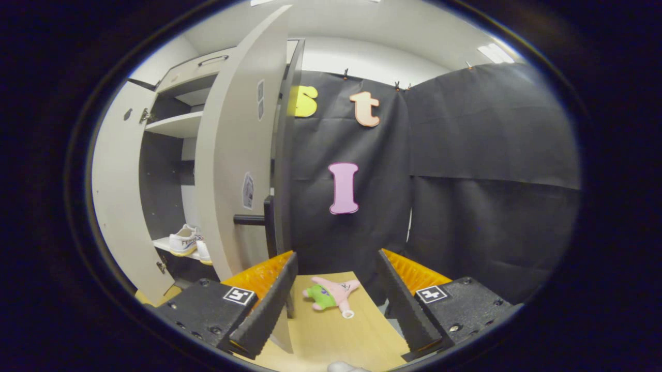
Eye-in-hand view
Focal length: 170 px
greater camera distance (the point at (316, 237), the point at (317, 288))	point at (316, 237)
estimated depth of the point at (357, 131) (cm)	90
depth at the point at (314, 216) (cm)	91
